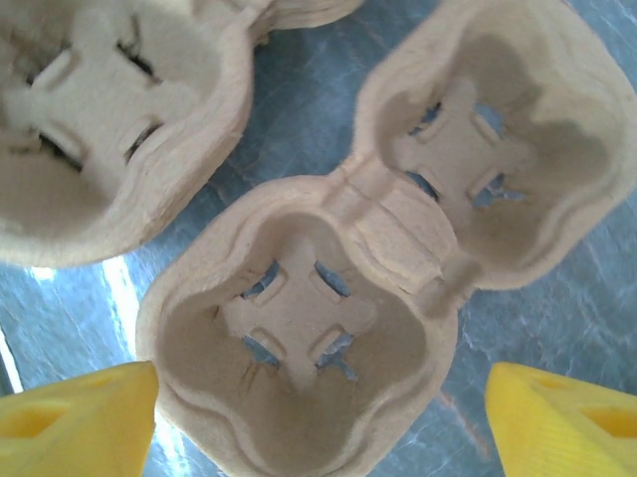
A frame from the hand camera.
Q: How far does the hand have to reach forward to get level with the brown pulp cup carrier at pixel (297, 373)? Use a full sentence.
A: Only counting the approach direction, the brown pulp cup carrier at pixel (297, 373) is forward of the fingertip plane by 0.067 metres.
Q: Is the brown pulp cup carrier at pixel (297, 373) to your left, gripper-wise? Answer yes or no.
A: Yes
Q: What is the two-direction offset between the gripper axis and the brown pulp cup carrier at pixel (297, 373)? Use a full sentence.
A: To center the brown pulp cup carrier at pixel (297, 373) on the tool axis, the gripper moves 0.012 metres to the left and 0.065 metres down.
